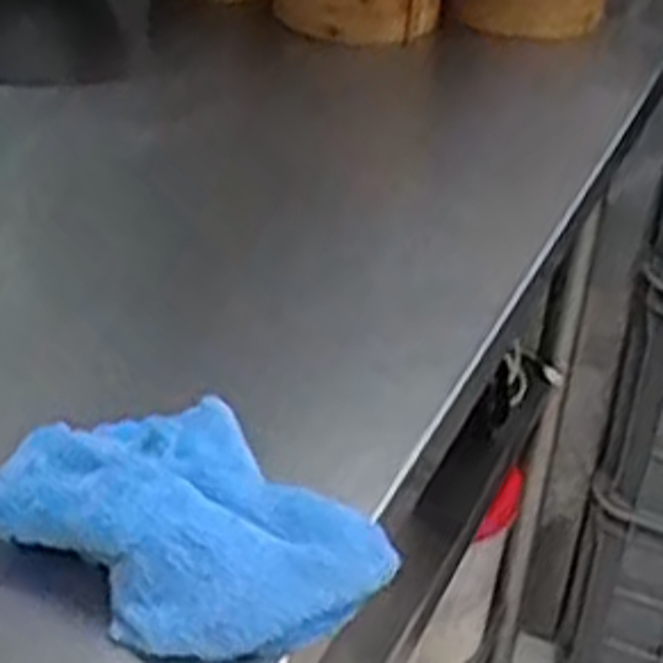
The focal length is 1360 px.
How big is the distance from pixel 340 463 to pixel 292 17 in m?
0.396

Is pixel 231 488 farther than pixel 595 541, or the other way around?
pixel 595 541

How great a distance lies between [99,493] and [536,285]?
0.674m

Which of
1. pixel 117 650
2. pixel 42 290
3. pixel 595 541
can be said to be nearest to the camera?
pixel 117 650

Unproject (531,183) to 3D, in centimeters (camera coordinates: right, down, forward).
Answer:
(15.9, -11.7, 110.7)

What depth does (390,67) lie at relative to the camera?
1.085 meters

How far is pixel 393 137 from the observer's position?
1099mm

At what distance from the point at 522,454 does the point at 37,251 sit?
1.689 ft

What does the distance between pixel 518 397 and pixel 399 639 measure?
0.262 meters

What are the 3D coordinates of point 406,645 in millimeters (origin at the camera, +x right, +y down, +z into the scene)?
(69, 287, 1232)

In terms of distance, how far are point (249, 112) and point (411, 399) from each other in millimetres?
278

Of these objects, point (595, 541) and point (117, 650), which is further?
point (595, 541)

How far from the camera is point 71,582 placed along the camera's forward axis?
63.5 centimetres

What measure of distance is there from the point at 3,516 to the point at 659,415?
2.988 feet

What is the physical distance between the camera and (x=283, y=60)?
1097 millimetres

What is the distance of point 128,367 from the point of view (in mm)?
1229

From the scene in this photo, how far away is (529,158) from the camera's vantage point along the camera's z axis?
110.4cm

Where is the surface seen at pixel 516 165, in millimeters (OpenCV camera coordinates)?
(147, -132, 1108)

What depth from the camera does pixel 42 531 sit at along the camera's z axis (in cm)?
62.2

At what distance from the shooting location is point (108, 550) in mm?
617

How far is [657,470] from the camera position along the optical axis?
144.5 cm

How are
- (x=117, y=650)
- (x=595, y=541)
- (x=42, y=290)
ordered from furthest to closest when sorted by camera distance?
(x=595, y=541)
(x=42, y=290)
(x=117, y=650)
